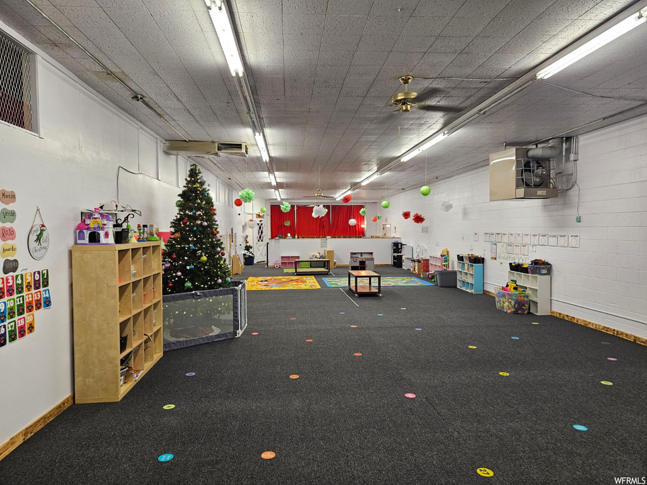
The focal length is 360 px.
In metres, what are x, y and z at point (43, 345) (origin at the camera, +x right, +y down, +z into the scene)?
(-2.41, 0.89, 3.08)

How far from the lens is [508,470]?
2404 mm

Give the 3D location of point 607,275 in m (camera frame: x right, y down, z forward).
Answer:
(4.45, 0.51, 5.61)

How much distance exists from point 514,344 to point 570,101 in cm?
327

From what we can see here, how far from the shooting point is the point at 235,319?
539 cm

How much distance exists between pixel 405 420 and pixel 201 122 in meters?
4.76

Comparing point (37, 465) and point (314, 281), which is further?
point (314, 281)

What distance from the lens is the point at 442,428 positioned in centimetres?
292

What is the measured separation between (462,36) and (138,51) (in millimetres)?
2854

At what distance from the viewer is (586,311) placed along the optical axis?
19.7 feet

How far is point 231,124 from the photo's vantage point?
214 inches

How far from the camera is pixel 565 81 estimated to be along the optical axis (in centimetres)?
387

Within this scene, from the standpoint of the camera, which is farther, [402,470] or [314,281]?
[314,281]

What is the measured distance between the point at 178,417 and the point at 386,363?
2.37 m

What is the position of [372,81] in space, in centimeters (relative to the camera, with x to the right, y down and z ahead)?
(54, -177, 393)

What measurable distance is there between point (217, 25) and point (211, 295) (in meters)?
3.54

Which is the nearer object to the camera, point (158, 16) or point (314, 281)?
point (158, 16)

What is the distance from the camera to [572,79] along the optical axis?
3.83m

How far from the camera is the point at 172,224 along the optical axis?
5.31 metres

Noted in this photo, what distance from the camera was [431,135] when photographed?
241 inches

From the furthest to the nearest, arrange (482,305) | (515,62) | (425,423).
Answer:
(482,305), (515,62), (425,423)

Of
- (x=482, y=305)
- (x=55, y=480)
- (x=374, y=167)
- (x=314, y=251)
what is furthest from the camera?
(x=314, y=251)

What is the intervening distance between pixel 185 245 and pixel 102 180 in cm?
142
